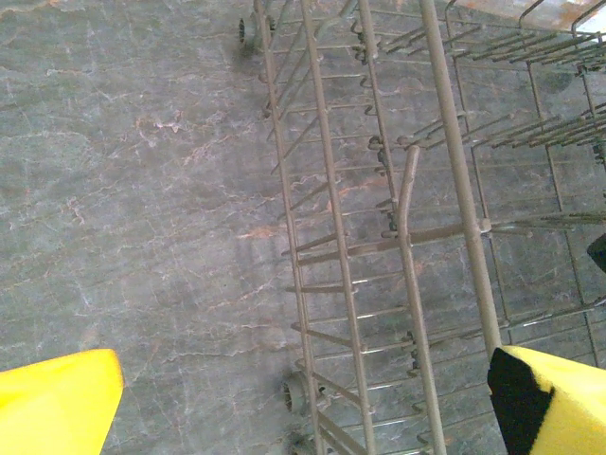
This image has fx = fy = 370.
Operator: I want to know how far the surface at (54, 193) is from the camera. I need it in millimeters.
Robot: ~298 millimeters
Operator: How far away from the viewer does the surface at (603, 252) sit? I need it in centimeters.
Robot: ~22.4 centimeters
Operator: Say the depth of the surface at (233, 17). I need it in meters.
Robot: ~0.374 meters
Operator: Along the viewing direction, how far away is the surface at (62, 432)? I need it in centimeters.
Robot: ~7.4 centimeters
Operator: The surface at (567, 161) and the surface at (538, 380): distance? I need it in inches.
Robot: ~20.7 inches
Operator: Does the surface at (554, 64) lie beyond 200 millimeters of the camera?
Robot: yes
